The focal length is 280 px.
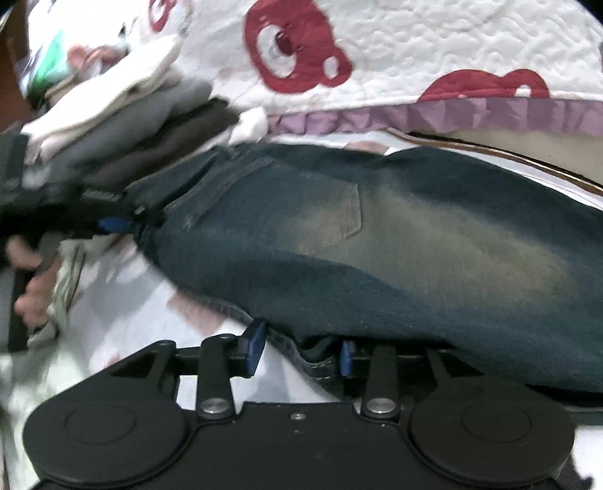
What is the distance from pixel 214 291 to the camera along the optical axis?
19.5cm

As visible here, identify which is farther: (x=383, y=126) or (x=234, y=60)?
(x=234, y=60)

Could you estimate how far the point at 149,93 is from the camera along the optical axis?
345 mm

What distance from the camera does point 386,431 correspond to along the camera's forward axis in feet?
0.158

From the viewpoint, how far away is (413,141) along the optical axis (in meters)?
0.344

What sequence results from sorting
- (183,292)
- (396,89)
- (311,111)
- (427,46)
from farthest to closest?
(311,111) → (396,89) → (427,46) → (183,292)

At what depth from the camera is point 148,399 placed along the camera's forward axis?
0.052 metres

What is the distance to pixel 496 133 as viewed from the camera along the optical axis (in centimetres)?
29.8

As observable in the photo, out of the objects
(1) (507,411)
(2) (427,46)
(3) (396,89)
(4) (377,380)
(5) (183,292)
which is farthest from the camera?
(3) (396,89)

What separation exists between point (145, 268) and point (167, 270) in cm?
4.7

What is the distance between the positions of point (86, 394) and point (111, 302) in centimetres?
23.8

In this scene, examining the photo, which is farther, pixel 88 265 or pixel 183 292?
pixel 88 265

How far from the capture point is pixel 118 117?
0.323 meters

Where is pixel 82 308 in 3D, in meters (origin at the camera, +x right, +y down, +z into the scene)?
(-0.248, 0.057, 0.245)

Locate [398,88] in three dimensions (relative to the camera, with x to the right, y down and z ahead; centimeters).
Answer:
(15.8, -26.7, 35.5)

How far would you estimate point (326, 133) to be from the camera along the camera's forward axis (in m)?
0.432

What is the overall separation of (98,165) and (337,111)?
41.3cm

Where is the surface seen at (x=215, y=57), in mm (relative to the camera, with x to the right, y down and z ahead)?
(-208, -505, 539)

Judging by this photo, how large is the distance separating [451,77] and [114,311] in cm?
51.2

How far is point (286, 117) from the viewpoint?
19.76 inches

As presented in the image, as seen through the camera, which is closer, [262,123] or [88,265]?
[88,265]

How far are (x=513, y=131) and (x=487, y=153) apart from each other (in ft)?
0.203

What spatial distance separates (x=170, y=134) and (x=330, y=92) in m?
0.288
